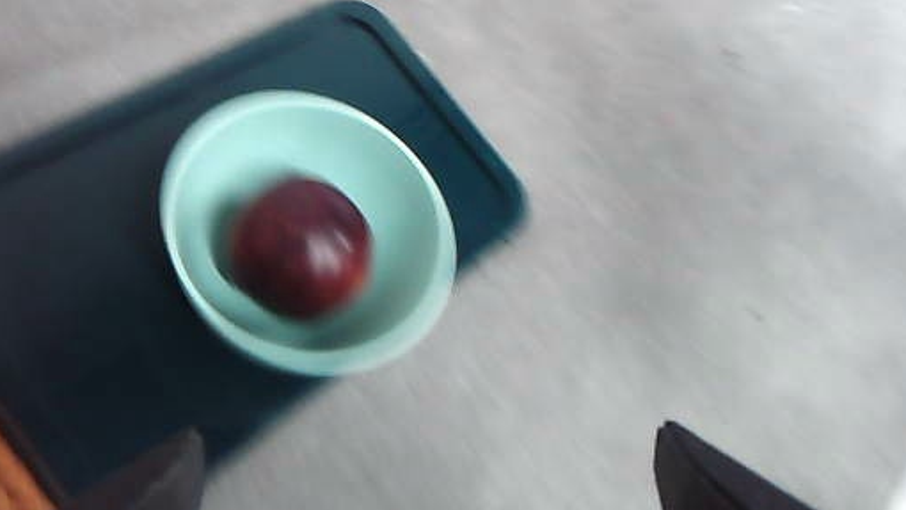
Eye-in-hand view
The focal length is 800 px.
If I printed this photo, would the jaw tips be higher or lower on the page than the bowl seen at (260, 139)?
lower

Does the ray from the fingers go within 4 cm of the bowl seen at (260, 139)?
nope

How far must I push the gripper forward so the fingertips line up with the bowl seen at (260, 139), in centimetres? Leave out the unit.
25.9

